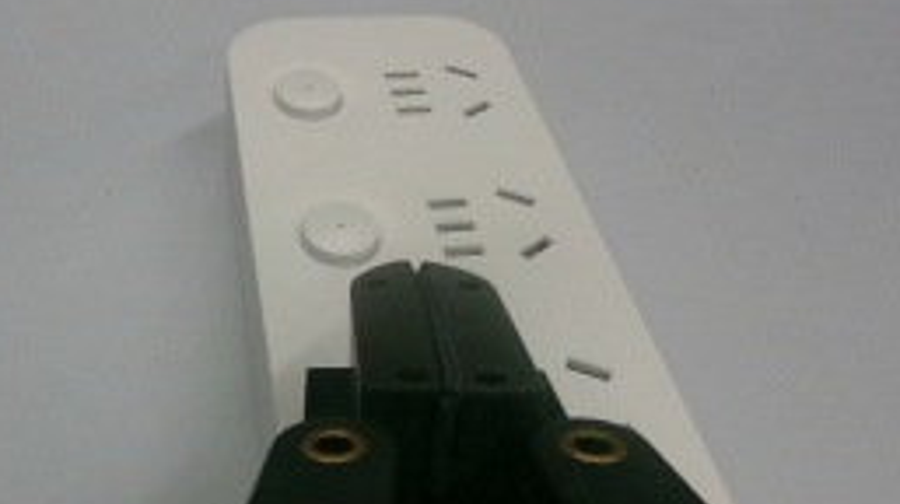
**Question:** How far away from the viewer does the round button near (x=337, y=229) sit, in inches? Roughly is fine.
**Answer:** approximately 6 inches

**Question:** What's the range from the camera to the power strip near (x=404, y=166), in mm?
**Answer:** approximately 159 millimetres

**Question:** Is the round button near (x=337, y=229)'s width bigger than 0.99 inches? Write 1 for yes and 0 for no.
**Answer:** 0

